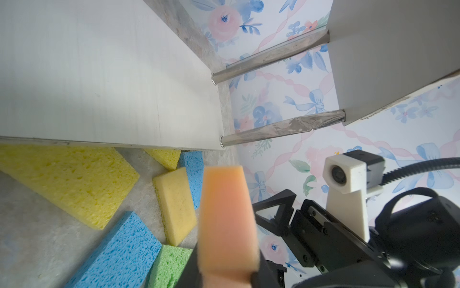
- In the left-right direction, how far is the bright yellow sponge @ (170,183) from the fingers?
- left: 99 millimetres
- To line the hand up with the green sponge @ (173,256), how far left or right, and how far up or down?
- left: 88 millimetres / down: 182 millimetres
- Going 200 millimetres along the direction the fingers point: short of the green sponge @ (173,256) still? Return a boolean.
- false
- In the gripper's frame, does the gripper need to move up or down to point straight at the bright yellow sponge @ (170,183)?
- down
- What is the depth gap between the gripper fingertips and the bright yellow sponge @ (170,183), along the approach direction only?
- about 164 millimetres
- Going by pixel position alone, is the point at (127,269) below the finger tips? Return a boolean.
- true
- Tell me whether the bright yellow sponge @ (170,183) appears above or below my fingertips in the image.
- above
